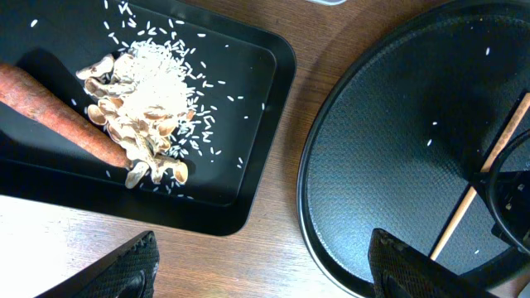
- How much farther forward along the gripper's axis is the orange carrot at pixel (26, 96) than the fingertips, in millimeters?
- approximately 137 mm
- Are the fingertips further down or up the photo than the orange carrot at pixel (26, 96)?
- down
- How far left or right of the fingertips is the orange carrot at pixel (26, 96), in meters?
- left by 0.189 m
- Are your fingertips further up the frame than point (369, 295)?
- yes
